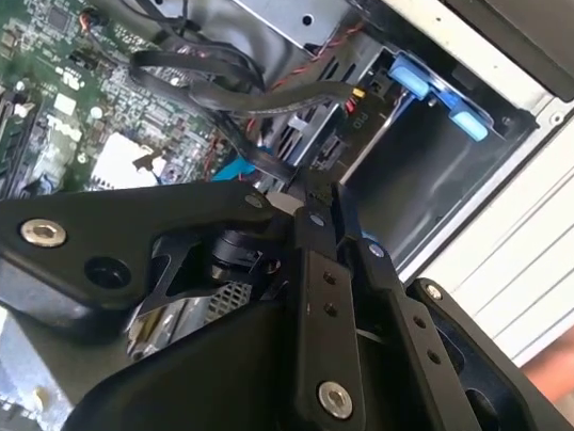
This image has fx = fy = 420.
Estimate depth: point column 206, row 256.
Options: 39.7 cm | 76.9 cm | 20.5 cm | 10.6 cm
10.6 cm
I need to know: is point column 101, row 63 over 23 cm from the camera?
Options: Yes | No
Yes
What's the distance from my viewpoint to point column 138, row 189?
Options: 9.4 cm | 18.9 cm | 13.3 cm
9.4 cm
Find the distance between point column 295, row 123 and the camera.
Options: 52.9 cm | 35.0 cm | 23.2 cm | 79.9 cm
23.2 cm
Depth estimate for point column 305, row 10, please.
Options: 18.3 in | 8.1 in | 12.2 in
8.1 in
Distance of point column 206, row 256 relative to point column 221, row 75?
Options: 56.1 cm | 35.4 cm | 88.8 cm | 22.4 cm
22.4 cm
